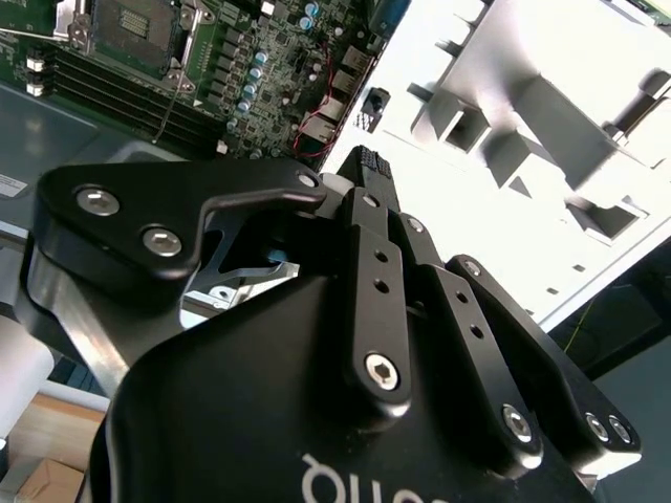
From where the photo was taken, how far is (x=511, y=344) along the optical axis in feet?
0.360

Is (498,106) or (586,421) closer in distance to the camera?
(586,421)

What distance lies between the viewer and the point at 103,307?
0.072 m

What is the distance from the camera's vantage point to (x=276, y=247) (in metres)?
0.115

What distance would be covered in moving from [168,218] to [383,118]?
0.129 meters

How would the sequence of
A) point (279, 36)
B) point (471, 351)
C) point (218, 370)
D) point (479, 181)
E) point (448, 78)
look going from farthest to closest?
point (479, 181)
point (448, 78)
point (279, 36)
point (471, 351)
point (218, 370)

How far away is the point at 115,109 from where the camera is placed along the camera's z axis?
1.120ft

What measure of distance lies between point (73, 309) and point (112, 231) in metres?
0.017

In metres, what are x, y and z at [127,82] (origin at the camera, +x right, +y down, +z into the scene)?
(-0.163, -0.133, 0.327)

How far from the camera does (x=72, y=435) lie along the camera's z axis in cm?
109.1

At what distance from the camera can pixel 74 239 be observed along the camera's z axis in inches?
2.70

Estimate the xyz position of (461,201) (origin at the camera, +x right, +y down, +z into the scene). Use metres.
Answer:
(0.125, -0.047, 0.403)

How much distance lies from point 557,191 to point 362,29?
23.3cm

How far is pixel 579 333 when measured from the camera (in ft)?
5.508

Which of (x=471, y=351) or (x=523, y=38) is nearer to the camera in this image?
(x=471, y=351)

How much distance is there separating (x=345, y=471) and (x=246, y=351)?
0.024m

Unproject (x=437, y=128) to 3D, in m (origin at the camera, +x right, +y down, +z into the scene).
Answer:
(0.084, -0.097, 0.332)

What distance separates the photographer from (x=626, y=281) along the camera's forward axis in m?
1.485

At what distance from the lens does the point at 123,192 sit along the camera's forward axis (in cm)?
7.9

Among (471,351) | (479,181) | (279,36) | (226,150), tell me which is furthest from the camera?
(479,181)

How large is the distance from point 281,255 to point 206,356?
0.177ft

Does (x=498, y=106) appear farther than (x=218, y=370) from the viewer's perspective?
Yes
